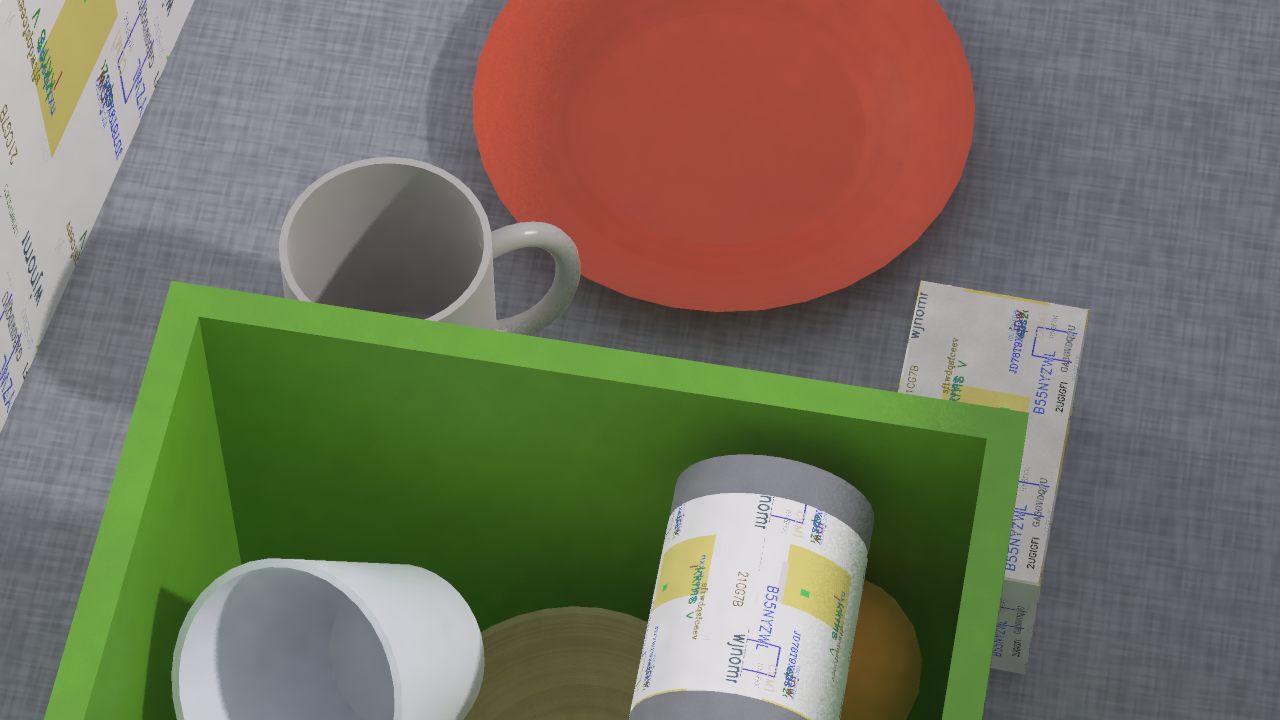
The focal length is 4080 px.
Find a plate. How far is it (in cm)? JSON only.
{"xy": [725, 138], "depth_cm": 171.4}
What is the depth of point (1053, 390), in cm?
156.8
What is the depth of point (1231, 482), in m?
1.63
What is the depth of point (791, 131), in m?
1.72
